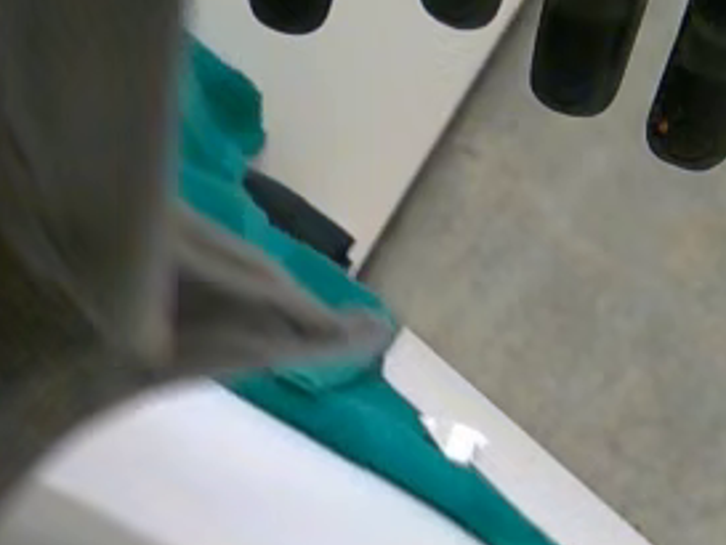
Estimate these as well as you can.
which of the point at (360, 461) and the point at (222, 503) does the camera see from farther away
the point at (360, 461)
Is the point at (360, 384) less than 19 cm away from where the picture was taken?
no
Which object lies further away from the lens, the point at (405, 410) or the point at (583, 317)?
the point at (583, 317)
